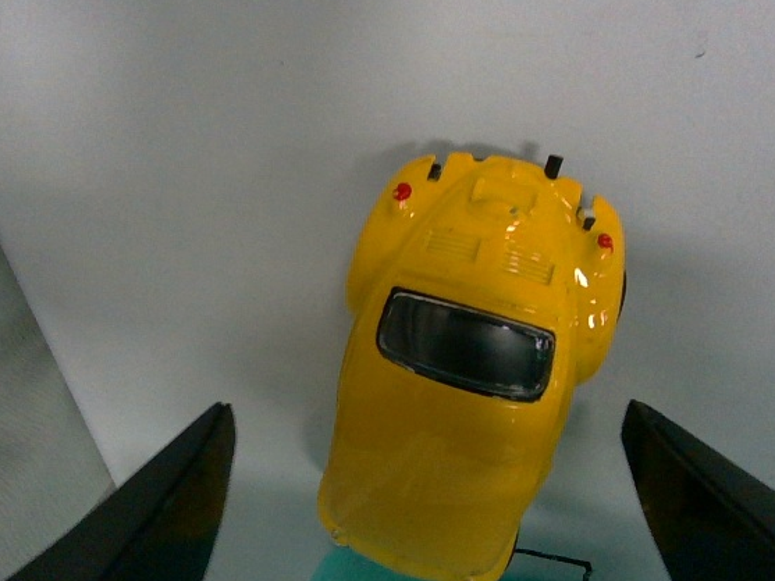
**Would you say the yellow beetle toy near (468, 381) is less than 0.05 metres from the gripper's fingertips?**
yes

